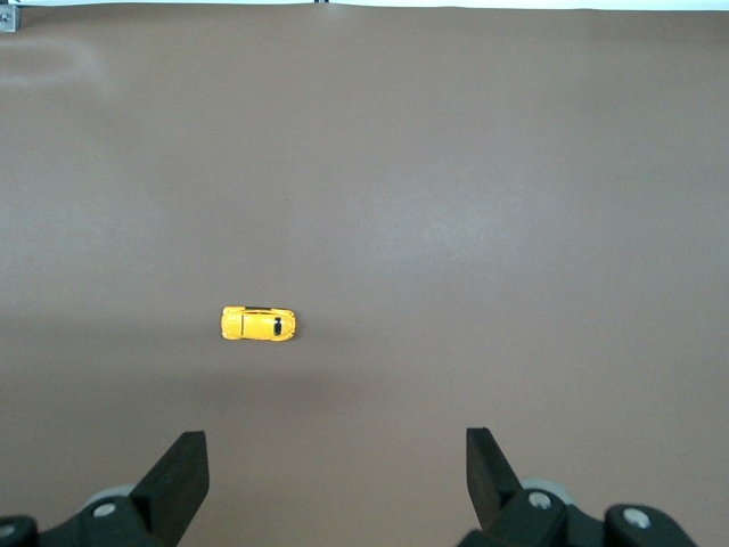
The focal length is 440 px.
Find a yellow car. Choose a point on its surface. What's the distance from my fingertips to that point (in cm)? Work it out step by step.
Where the fingertips would meet: pixel (338, 435), depth ≈ 16.4 cm
Yellow car: pixel (244, 321), depth ≈ 61.1 cm
Ahead = object depth − fingertip depth = 61.1 − 16.4 = 44.7 cm
Right of the fingertips ≈ -16.0 cm
Down from the fingertips ≈ 0.5 cm
Total distance = √(ahead² + right² + down²) = √(44.7² + (-16.0)² + 0.5²) = 47.5 cm
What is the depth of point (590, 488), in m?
0.645
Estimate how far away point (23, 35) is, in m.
0.645
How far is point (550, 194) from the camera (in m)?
0.639
